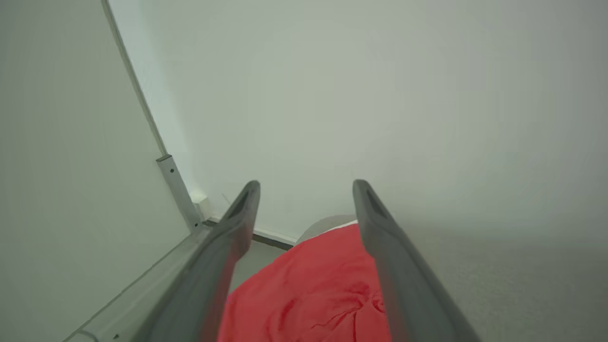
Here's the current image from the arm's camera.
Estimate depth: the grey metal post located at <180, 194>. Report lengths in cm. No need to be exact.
Approx. 77 cm.
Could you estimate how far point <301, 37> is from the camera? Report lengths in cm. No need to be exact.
Approx. 46 cm.
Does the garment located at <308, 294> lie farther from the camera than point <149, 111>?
Nope.
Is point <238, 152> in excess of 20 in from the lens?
Yep.
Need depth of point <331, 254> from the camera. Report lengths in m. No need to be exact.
Approx. 0.39 m.
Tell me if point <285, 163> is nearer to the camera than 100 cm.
Yep.
